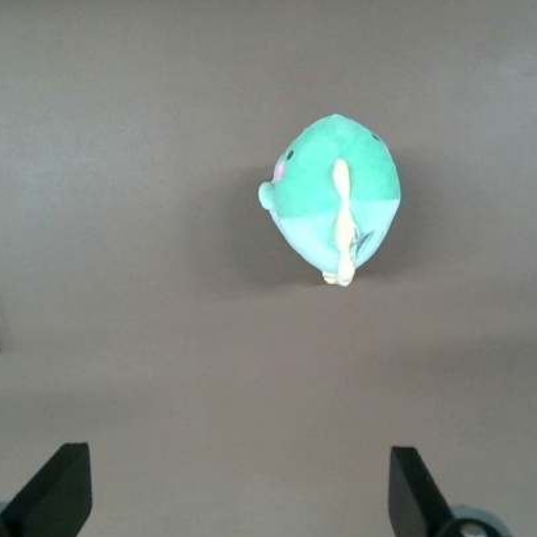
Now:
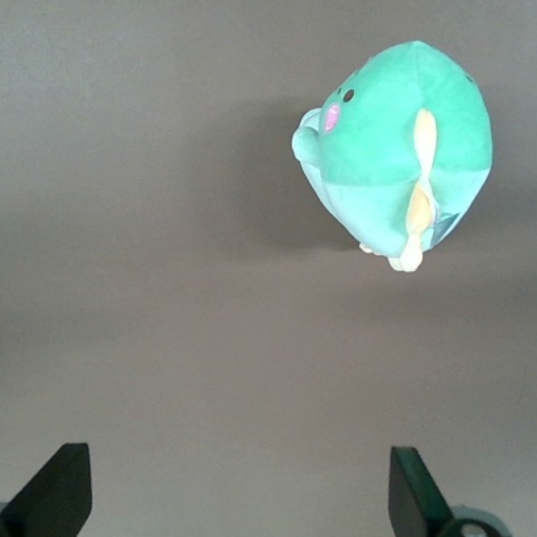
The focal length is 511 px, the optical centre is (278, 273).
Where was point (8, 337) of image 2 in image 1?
[37, 375]
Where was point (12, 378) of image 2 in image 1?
[39, 412]
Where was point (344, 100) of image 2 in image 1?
[287, 158]
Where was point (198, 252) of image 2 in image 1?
[194, 293]
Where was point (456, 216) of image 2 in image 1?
[372, 233]
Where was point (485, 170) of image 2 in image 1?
[393, 200]
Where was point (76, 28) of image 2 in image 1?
[97, 124]
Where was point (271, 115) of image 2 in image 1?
[248, 179]
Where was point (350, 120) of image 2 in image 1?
[291, 171]
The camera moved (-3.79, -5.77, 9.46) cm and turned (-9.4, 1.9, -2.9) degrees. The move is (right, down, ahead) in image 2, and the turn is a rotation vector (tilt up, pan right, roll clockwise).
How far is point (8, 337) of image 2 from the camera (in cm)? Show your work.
Match in image 1: (37, 375)
Lens distortion: small
Corrected for the turn = (37, 375) rotated by (9.4, -1.9, 2.9) degrees = (18, 278)
Parallax in y = 278 - 337 = -59 px
Pixels from centre = 278 - 273 = 5 px
Depth = (focal length · move down - pixels from centre · move ahead) / parallax = (511 · (-5.77) - 5 · 9.46) / (-59) = (-2948.47 - 47.3) / (-59) = -2995.77 / (-59) = 50.8 cm
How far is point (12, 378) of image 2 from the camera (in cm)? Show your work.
Match in image 1: (39, 412)
Lens distortion: small
Corrected for the turn = (39, 412) rotated by (9.4, -1.9, 2.9) degrees = (21, 314)
Parallax in y = 314 - 378 = -64 px
Pixels from centre = 314 - 273 = 41 px
Depth = (focal length · move down - pixels from centre · move ahead) / parallax = (511 · (-5.77) - 41 · 9.46) / (-64) = (-2948.47 - 387.86) / (-64) = -3336.33 / (-64) = 52.1 cm
